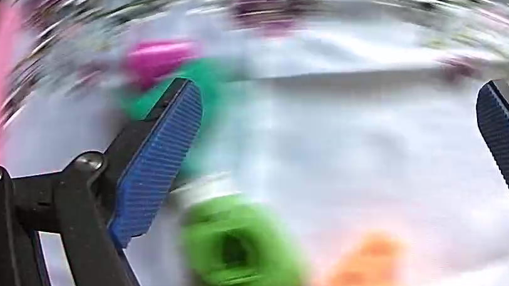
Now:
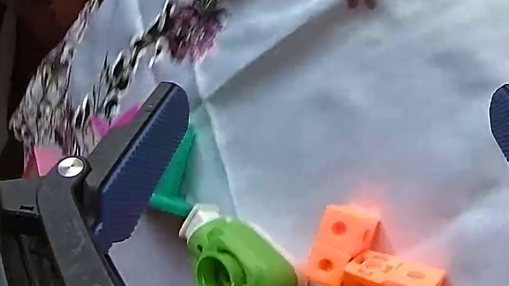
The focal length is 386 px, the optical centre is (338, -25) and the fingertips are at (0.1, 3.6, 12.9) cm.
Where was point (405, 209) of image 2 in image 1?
[428, 253]
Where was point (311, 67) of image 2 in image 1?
[378, 106]
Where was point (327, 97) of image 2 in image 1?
[385, 137]
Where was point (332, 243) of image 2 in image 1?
[367, 262]
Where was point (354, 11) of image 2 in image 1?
[436, 81]
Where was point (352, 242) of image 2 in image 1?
[385, 266]
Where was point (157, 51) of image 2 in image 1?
[215, 4]
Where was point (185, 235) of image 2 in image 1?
[187, 196]
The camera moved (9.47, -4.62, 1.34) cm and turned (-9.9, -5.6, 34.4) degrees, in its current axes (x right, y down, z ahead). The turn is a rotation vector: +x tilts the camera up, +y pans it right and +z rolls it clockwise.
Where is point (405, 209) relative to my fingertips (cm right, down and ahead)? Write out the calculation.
Same point in image 1: (428, 253)
Lens distortion: too large to triangulate
Depth by eye: about 15.3 cm
Right of the camera: about 3.1 cm
Down from the camera: about 10.8 cm
From the fingertips = (right, down, depth) - fingertips = (3.1, 10.8, 15.3) - (0.1, 3.6, 12.9) = (3.0, 7.2, 2.4) cm
Between the fingers? no
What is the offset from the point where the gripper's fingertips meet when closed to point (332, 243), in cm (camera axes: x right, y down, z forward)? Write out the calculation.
Same point in image 1: (367, 262)
Lens distortion: too large to triangulate
Depth by eye: about 14.2 cm
Right of the camera: about -0.3 cm
Down from the camera: about 12.0 cm
From the fingertips = (right, down, depth) - fingertips = (-0.3, 12.0, 14.2) - (0.1, 3.6, 12.9) = (-0.4, 8.4, 1.3) cm
Between the fingers? no
